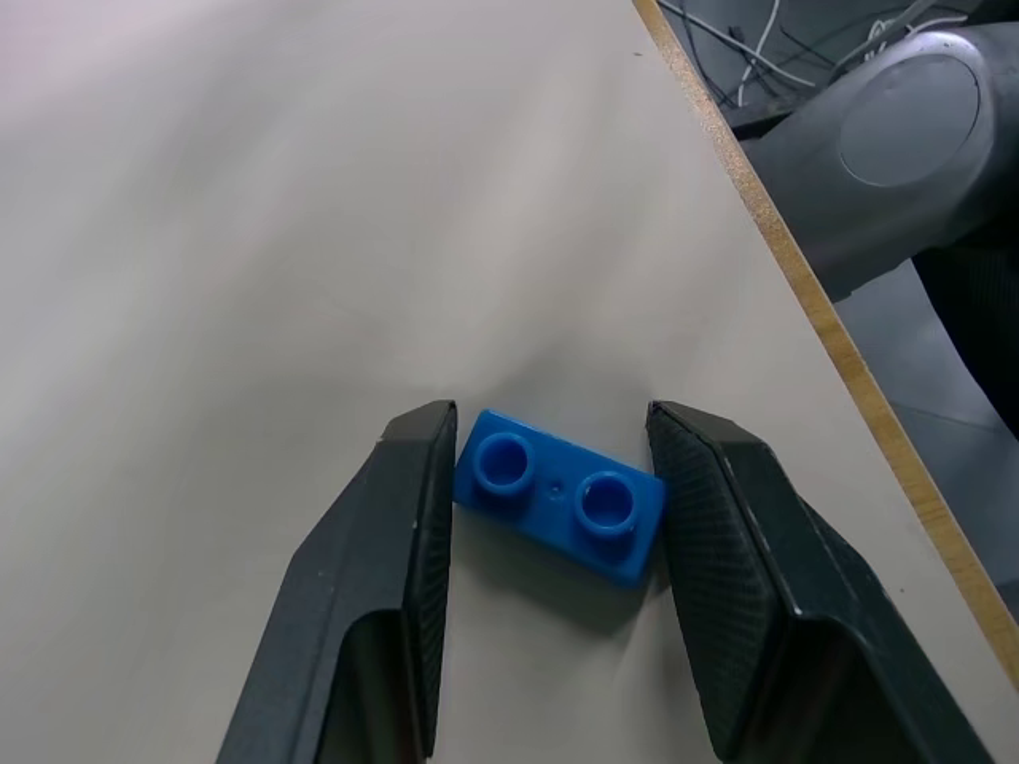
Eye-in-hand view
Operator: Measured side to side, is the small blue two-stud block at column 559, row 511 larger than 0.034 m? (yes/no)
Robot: no
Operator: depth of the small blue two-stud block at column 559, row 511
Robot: Its depth is about 3.6 in.
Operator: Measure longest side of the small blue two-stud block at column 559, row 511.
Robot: About 1.2 in.
